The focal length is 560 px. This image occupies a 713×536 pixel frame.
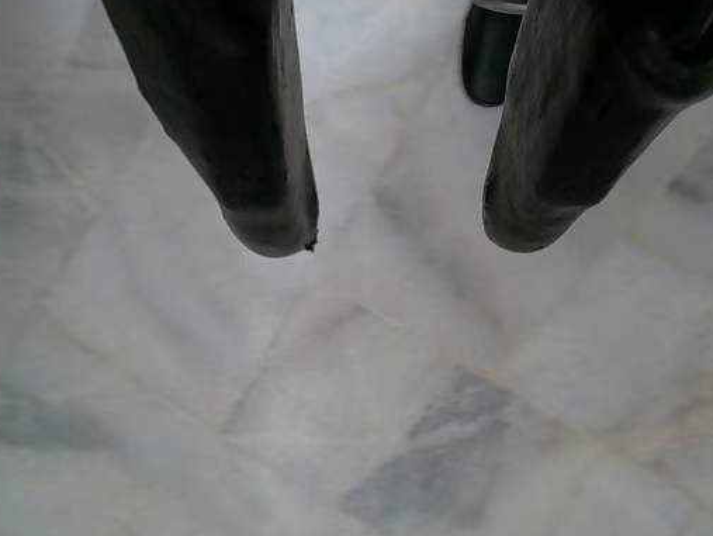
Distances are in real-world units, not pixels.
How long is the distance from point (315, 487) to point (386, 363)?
186 mm

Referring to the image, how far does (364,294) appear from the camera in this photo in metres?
0.654

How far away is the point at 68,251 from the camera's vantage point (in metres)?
0.682

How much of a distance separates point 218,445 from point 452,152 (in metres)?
0.457

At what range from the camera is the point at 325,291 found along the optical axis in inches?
25.93

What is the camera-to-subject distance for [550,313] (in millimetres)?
633

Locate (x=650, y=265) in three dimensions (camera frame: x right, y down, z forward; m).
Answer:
(0.333, -0.003, 0.615)

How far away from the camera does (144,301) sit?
688mm

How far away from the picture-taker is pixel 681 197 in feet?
1.984

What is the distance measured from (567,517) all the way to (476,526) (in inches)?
4.50

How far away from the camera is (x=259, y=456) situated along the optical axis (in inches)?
27.44

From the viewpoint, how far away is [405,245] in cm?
64.1

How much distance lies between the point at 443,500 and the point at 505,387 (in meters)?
0.164

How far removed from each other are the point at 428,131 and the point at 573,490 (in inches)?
18.30

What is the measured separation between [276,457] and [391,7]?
1.784 feet

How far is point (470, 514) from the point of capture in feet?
2.216

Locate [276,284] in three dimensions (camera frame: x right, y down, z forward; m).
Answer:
(-0.094, 0.021, 0.663)

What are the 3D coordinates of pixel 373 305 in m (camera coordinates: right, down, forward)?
(0.020, 0.046, 0.655)
